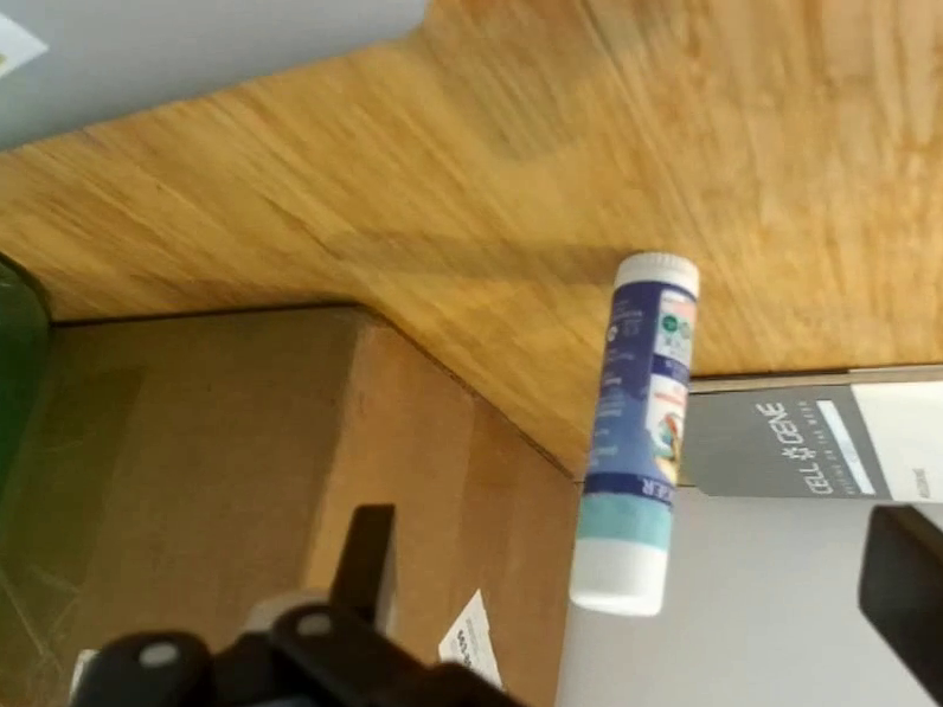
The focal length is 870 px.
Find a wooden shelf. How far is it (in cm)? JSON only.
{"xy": [889, 177], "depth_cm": 18.2}
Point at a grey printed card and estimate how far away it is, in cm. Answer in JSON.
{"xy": [771, 443], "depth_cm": 33.3}
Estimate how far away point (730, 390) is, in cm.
29.5
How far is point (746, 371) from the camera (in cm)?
29.0
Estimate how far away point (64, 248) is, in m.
0.288
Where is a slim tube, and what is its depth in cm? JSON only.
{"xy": [636, 432], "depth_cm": 21.2}
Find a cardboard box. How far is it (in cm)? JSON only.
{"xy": [213, 461], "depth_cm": 28.7}
